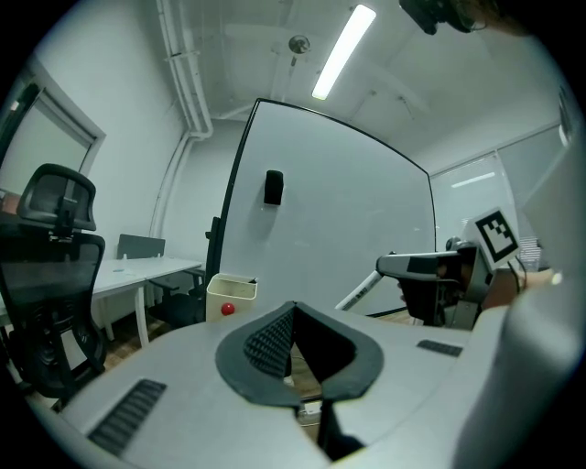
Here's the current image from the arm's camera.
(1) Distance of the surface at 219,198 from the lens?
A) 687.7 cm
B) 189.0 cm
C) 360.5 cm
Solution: B)
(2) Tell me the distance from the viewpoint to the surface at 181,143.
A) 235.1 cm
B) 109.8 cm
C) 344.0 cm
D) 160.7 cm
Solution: D)
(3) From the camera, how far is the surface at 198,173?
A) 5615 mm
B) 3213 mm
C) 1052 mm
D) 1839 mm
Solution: D)
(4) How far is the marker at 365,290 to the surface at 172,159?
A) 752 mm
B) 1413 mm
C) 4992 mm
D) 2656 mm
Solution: D)
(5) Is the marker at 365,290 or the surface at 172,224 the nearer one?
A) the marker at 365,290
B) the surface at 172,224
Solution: A)
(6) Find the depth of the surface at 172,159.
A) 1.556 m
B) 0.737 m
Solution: A)
